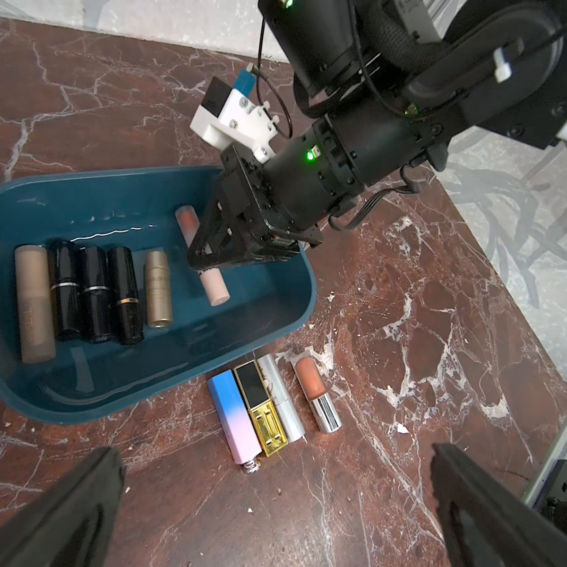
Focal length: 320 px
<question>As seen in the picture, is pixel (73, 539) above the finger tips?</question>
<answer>No.</answer>
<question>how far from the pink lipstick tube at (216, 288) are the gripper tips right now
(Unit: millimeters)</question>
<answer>213</answer>
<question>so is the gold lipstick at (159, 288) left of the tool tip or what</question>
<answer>Yes.</answer>
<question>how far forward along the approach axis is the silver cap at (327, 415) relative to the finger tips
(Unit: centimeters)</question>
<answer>16</answer>
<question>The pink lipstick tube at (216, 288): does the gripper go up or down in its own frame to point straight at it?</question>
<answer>down</answer>
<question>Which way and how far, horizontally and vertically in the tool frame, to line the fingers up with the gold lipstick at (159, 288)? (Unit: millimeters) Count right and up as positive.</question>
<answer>[-101, -44]</answer>
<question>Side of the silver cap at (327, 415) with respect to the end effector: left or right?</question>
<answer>right</answer>
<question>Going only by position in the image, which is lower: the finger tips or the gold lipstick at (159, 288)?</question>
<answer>The finger tips.</answer>
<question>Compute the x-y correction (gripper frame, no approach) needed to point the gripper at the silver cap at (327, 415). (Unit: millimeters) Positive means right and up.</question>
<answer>[51, -158]</answer>
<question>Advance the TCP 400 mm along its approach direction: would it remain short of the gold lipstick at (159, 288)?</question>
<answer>No.</answer>
